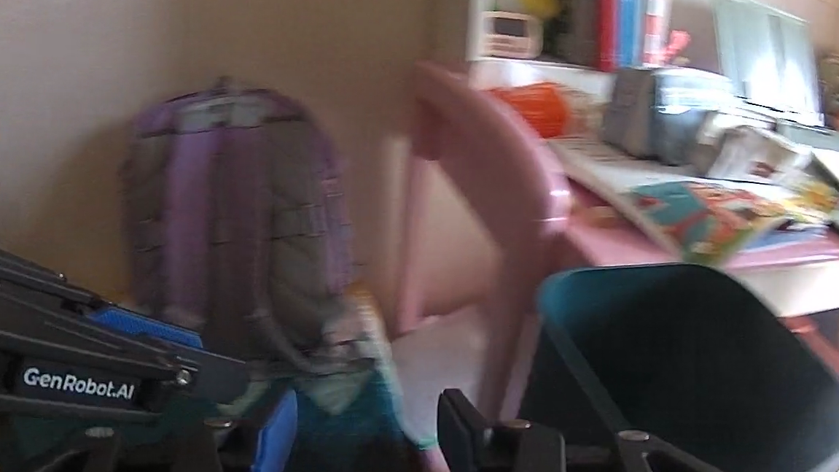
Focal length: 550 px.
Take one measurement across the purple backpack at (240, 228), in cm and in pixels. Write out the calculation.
True size ≈ 35.1 cm
Edges: (128, 235), (348, 222)
Apparent size = √((348 - 128)² + (235 - 222)²) = 220 px
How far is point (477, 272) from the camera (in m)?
1.095
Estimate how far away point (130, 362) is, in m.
0.127
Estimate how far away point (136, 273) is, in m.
0.807
